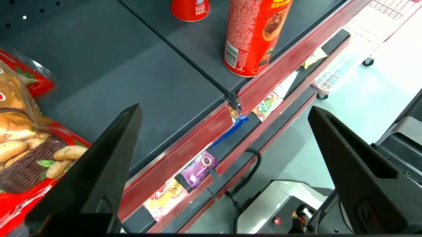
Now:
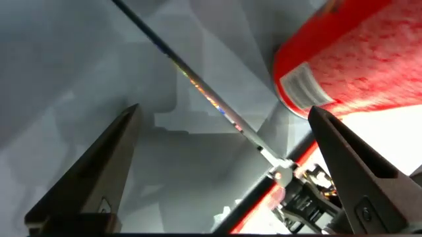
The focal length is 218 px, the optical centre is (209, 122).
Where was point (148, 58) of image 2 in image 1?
[166, 50]
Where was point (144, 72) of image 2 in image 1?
[163, 55]
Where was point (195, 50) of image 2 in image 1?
[188, 47]
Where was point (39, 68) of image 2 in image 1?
[115, 53]
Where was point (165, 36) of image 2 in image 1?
[175, 42]
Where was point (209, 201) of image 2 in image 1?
[190, 108]
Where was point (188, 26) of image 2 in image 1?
[186, 39]
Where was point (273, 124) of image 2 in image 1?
[225, 77]
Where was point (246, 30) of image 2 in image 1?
[214, 40]
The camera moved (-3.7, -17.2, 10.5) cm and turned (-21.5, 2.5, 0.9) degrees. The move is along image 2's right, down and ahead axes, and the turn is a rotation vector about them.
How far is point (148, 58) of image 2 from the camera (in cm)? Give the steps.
Match in image 1: (166, 50)
Lens distortion: small
Without the rotation = (166, 50) rotated by (21.5, -2.5, -0.9) degrees = (142, -60)
Parallax in y = -60 - 58 = -118 px
Pixels from centre = -60 - 122 = -182 px
Depth = (focal length · move down - pixels from centre · move ahead) / parallax = (218 · (-17.2) - (-182) · 10.5) / (-118) = (-3749.6 - (-1911)) / (-118) = -1838.6 / (-118) = 15.6 cm
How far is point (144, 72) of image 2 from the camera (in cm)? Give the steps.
Match in image 1: (163, 55)
Lens distortion: small
Without the rotation = (163, 55) rotated by (21.5, -2.5, -0.9) degrees = (139, -52)
Parallax in y = -52 - 72 = -124 px
Pixels from centre = -52 - 122 = -174 px
Depth = (focal length · move down - pixels from centre · move ahead) / parallax = (218 · (-17.2) - (-174) · 10.5) / (-124) = (-3749.6 - (-1827)) / (-124) = -1922.6 / (-124) = 15.5 cm
